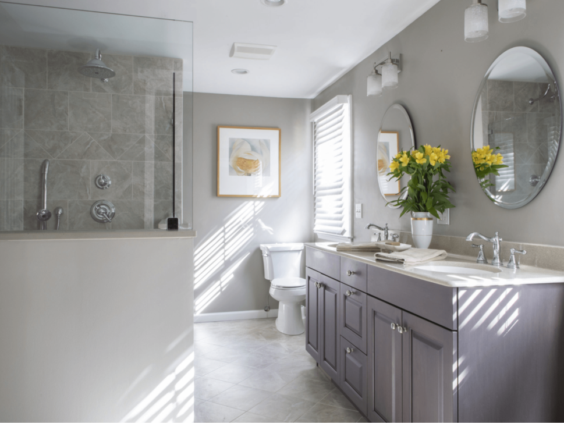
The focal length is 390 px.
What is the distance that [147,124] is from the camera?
75.1 inches

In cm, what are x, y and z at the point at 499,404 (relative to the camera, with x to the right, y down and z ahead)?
(77, 69, 138)

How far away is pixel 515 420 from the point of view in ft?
4.57

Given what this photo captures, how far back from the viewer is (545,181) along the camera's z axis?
1595mm

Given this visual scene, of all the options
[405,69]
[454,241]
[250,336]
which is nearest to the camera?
[454,241]

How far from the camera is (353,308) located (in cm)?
215

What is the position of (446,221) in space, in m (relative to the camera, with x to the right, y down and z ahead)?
(0.92, 0.06, 2.19)

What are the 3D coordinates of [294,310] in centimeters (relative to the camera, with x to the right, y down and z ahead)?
(11, 93, 365)

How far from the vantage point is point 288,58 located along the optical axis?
3135 mm

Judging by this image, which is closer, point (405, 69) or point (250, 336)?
point (405, 69)

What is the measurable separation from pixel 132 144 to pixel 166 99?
0.29 metres

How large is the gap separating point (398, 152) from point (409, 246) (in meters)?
0.74

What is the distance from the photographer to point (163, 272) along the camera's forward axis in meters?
1.77

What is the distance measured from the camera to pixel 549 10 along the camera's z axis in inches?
62.4

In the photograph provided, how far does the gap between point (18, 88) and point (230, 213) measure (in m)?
2.50

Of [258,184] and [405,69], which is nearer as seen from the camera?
[405,69]

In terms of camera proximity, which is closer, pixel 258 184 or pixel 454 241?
pixel 454 241

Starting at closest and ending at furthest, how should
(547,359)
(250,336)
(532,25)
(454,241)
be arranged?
(547,359) → (532,25) → (454,241) → (250,336)

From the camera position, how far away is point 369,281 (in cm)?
197

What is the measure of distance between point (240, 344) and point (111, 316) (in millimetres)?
1839

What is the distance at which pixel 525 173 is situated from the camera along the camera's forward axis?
5.51 feet

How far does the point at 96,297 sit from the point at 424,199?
169 centimetres

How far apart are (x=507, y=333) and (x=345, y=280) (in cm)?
98
